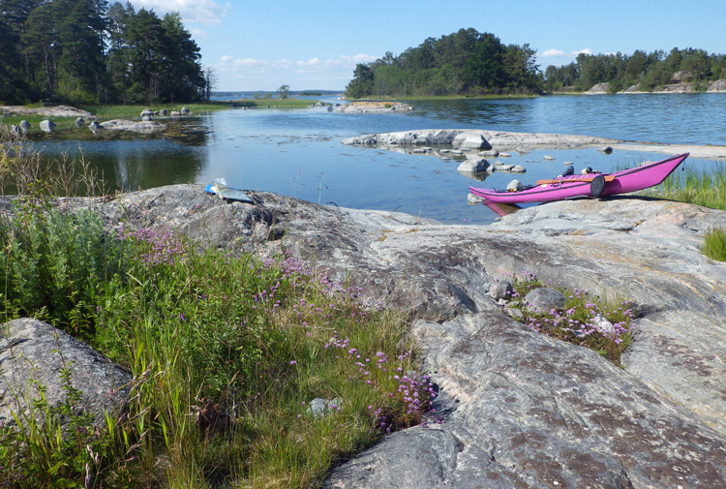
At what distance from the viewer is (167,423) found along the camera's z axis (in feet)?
8.00

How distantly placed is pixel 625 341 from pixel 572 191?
408 inches

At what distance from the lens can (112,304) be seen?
297 cm

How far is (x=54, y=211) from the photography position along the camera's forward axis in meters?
3.80

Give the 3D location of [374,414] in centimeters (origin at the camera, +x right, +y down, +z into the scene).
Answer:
(7, 109, 277)

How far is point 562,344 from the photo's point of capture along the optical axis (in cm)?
349

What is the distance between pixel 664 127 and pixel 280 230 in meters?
43.8

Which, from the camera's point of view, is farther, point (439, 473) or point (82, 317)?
point (82, 317)

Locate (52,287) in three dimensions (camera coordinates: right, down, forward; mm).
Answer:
(-2276, 312, 3170)

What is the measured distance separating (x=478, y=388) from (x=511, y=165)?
69.4 feet

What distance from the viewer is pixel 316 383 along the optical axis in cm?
307

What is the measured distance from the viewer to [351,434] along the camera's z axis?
2.60 meters

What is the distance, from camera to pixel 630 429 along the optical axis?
2.53 m

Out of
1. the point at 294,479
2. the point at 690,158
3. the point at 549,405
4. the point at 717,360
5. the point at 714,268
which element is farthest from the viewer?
the point at 690,158

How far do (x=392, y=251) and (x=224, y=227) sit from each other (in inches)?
91.9

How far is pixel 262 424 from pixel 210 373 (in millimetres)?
502

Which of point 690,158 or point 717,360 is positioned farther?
point 690,158

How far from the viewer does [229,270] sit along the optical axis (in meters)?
3.95

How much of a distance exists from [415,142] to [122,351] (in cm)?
3037

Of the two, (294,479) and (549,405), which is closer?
(294,479)

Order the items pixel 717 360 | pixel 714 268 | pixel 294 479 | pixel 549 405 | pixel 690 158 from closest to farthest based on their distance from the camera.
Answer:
pixel 294 479 → pixel 549 405 → pixel 717 360 → pixel 714 268 → pixel 690 158

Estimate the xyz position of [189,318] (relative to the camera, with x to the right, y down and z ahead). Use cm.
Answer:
(-123, 52, 306)

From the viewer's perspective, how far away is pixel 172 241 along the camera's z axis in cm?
486
